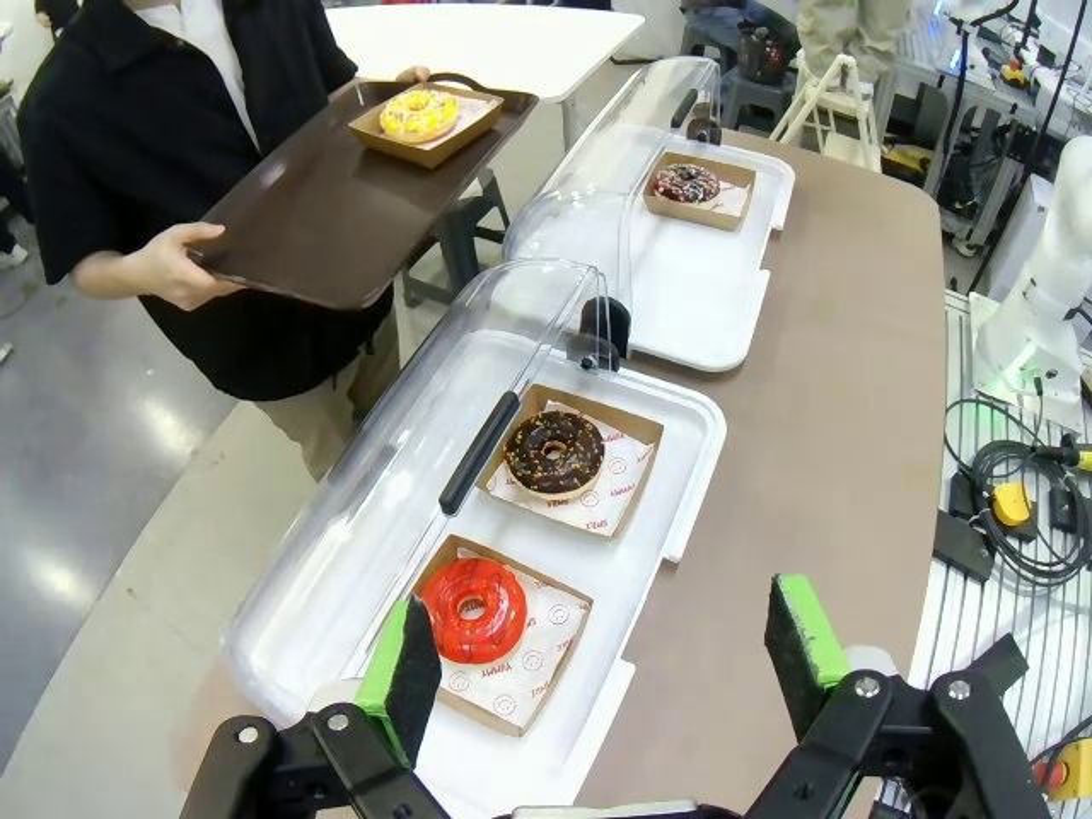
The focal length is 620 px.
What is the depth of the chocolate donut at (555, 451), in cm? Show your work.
Actual size ≈ 9.3 cm
Opposite edges: (523, 485), (587, 421)
Size in pixels = √((587 − 523)² + (485 − 421)²) = 91 px
Distance = focal length × actual size / size in pixels = 620 × 9.3 / 91 = 63.4 cm
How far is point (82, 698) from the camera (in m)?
1.25
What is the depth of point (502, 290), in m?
0.76
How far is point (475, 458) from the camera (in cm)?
40.5
